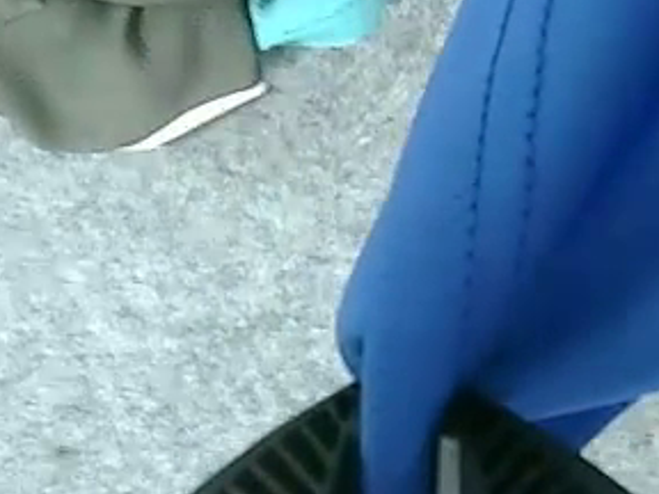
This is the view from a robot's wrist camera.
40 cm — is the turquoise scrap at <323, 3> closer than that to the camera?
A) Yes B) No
A
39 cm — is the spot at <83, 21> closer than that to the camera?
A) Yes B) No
A
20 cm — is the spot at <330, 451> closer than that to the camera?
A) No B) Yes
B
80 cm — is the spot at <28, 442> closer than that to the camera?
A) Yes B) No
A
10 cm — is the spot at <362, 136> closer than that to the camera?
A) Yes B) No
B
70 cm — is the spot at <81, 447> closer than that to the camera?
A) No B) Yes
B
